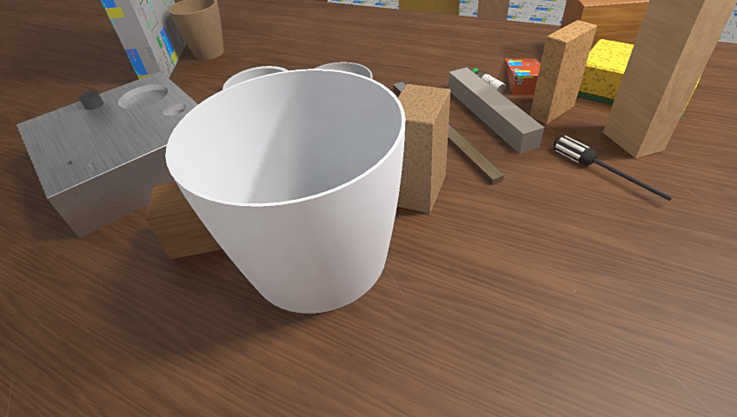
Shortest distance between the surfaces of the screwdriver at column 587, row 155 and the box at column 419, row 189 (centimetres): 11 centimetres
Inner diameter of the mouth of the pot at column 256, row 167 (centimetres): 15 centimetres
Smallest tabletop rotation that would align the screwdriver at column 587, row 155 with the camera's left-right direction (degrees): 54 deg
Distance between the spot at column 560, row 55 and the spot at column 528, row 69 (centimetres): 11 centimetres
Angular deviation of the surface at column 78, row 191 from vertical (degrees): 0 deg
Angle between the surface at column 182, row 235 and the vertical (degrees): 0 deg
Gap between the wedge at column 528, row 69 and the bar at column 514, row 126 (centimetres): 4 centimetres
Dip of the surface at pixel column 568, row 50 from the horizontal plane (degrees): 89 deg
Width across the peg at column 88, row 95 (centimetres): 2 centimetres
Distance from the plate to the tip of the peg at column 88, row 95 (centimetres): 1 centimetre
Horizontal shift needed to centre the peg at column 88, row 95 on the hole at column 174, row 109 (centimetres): 10 centimetres
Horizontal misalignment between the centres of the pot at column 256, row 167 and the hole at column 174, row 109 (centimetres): 23 centimetres
